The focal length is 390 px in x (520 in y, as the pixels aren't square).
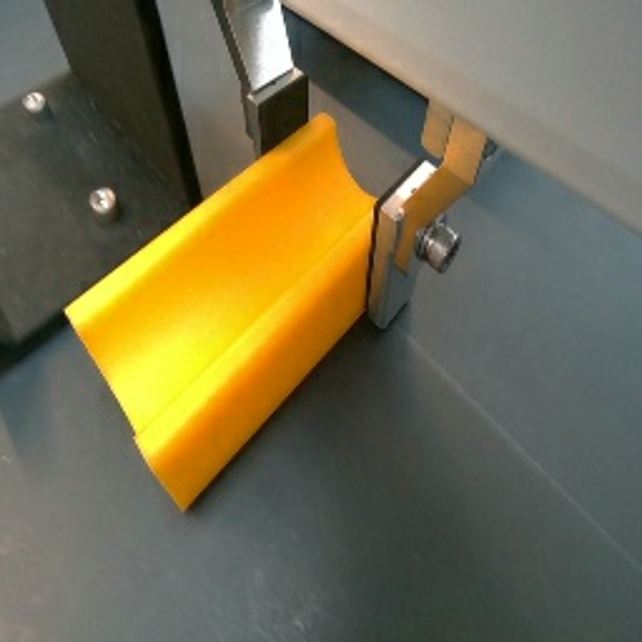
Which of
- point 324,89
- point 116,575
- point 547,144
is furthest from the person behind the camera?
point 324,89

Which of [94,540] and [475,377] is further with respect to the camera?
[475,377]

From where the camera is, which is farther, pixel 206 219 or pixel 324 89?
pixel 324 89

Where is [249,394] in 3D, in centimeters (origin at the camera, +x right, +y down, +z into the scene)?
(-1.9, 1.7, 11.7)

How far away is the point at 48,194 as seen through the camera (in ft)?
0.541

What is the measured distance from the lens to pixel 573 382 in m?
0.128

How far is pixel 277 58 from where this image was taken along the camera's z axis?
0.141 metres

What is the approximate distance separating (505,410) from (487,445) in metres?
0.012

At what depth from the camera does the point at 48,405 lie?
128 millimetres

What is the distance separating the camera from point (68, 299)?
0.139m

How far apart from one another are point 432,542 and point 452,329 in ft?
0.184

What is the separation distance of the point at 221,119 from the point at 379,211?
0.393ft

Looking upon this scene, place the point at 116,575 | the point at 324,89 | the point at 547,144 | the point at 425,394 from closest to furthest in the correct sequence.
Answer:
the point at 547,144 → the point at 116,575 → the point at 425,394 → the point at 324,89

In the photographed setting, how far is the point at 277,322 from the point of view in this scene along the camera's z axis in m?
0.116

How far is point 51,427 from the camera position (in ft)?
0.409

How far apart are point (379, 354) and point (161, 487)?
7.6 centimetres

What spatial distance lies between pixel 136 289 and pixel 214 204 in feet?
0.110

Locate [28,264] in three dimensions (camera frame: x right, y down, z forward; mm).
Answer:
(-108, -16, 147)

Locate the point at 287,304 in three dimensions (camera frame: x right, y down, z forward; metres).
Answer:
(-0.008, -0.004, 0.118)

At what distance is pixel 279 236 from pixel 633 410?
123mm

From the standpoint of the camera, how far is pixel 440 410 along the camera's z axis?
0.125 meters

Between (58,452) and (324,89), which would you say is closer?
(58,452)

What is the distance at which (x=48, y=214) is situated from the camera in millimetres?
159
